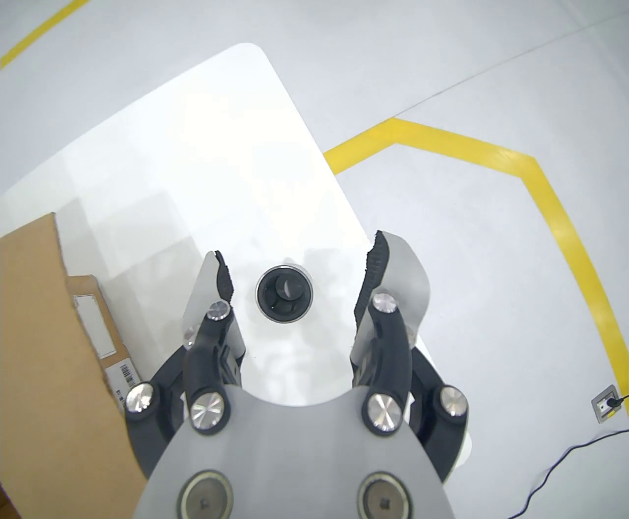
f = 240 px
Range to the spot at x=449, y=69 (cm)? 87.6cm.
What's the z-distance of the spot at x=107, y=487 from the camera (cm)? 11.8cm.
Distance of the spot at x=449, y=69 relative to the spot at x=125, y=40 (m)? 1.447m.
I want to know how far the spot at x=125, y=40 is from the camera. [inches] 39.2in.
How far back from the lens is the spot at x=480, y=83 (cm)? 86.5cm.
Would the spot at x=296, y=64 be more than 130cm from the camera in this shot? Nope.
